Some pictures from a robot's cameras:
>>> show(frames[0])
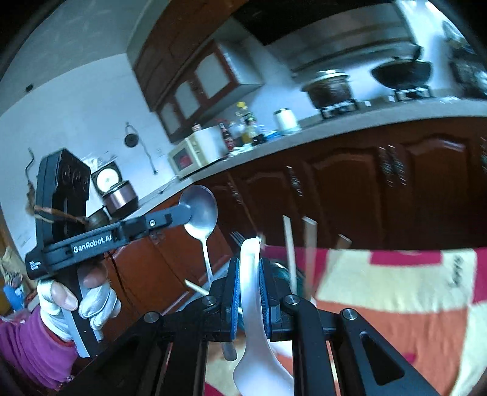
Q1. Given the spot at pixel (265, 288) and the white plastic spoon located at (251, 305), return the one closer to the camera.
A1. The spot at pixel (265, 288)

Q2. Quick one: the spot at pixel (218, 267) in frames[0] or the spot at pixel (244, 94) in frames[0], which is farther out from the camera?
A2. The spot at pixel (218, 267) in frames[0]

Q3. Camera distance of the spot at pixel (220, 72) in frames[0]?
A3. 37.5 inches

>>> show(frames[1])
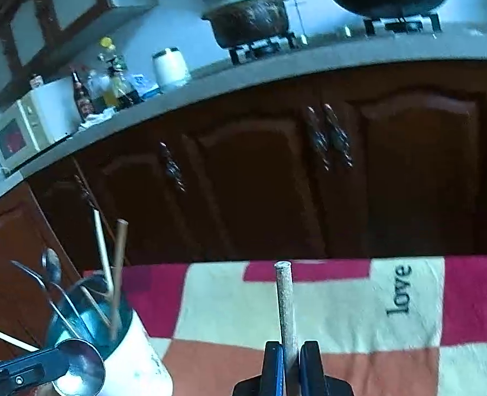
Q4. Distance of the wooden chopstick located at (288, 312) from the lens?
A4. 4.5 inches

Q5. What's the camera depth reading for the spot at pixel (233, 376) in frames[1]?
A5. 13.3 inches

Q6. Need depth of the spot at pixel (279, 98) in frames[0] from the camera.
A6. 43.8 inches

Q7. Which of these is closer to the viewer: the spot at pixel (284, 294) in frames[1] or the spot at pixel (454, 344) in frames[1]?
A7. The spot at pixel (284, 294) in frames[1]

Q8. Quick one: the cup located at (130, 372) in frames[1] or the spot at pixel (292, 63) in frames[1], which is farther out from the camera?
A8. The spot at pixel (292, 63) in frames[1]

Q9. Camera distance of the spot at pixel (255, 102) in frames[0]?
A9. 48.6 inches

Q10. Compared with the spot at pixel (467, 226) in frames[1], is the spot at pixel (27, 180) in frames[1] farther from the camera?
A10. Yes

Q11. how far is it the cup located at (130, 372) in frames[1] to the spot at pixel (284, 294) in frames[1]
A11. 9.8 inches

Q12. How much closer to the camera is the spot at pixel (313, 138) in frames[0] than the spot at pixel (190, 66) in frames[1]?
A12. 28.2 inches

